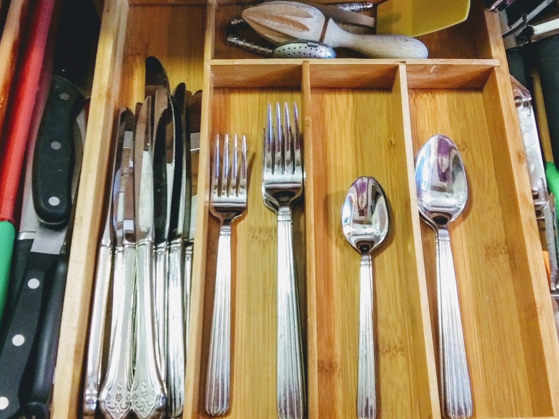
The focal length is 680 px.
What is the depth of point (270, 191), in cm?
46.1
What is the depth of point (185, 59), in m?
0.519
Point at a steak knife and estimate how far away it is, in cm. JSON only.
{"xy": [178, 260], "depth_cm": 44.0}
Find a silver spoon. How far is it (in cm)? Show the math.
Pixel: (438, 216)
Edge pixels: (438, 134), (456, 417)
Size in the image = sqrt((456 - 438)**2 + (417 - 134)**2) = 284 px
Real size ~ 18.8 cm
Depth = focal length * real size / size in the image = 680 * 18.8 / 284 = 45.0 cm
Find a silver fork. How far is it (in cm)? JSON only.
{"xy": [288, 296], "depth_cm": 42.8}
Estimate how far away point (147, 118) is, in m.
0.471
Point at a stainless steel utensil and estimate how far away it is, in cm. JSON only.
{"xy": [144, 288], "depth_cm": 42.2}
